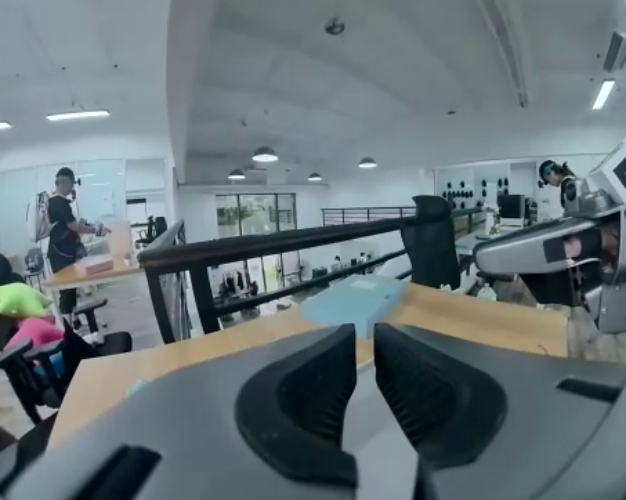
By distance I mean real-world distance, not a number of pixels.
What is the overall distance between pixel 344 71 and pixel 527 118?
4412mm

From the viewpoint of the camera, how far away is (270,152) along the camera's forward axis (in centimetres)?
392.0

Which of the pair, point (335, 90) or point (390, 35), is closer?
point (390, 35)

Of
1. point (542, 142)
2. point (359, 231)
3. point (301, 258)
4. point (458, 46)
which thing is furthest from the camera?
point (301, 258)

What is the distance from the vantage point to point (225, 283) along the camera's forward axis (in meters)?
7.541

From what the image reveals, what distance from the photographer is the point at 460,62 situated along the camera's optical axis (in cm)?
210.2

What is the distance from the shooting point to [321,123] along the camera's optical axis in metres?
5.209

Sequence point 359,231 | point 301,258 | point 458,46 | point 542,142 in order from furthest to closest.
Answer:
1. point 301,258
2. point 542,142
3. point 458,46
4. point 359,231

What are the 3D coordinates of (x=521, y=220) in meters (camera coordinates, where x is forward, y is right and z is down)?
(2.104, 3.030, -0.362)

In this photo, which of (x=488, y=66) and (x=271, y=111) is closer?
(x=488, y=66)

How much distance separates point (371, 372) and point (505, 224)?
3.427 meters

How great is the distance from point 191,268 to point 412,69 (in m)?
4.325

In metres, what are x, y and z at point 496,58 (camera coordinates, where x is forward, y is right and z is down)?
(1.678, 2.815, -3.103)

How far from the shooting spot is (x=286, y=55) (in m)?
2.578

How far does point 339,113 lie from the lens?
15.241 feet

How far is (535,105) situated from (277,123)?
21.575 ft

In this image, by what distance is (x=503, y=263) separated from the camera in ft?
0.365

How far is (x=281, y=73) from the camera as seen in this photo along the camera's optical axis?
305.5 cm

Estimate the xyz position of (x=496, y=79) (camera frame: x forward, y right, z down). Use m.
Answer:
(2.174, 3.335, -3.237)

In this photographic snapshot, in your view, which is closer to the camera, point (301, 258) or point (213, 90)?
point (213, 90)

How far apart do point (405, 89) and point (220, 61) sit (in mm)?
3564

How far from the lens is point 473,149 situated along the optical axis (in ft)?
13.057

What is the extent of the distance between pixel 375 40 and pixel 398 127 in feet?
11.653
